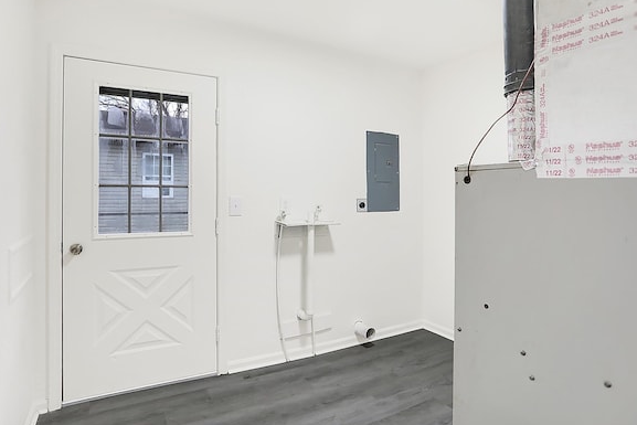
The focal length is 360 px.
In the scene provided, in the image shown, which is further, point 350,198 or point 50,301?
point 350,198

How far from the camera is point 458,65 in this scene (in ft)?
10.6

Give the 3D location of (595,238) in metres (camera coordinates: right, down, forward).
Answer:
(0.59, 0.06, 0.79)

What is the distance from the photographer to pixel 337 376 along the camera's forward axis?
8.55 feet

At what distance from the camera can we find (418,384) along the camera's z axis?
252cm

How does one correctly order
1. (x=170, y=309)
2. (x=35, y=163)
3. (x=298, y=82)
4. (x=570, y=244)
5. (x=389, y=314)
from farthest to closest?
(x=389, y=314), (x=298, y=82), (x=170, y=309), (x=35, y=163), (x=570, y=244)

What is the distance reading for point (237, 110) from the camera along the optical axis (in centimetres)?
260

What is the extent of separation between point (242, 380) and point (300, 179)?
4.97 ft

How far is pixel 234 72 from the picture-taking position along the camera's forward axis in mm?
2593

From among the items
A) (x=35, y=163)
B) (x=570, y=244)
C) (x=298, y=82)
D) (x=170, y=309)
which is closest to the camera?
(x=570, y=244)

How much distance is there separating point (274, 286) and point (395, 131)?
5.89ft

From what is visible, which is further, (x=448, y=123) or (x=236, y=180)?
(x=448, y=123)

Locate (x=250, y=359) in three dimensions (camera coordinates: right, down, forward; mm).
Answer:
(-506, 1081, 2691)

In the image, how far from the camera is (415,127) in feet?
11.6

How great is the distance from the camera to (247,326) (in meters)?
2.69

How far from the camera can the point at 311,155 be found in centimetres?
292

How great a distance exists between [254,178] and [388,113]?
145 cm

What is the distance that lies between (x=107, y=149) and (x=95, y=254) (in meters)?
0.65

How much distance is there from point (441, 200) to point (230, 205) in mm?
1951

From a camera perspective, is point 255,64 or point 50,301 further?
point 255,64

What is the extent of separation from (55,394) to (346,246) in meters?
2.19

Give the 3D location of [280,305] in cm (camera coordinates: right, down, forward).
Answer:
(-29, 72, 282)

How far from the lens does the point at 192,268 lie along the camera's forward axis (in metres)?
2.48
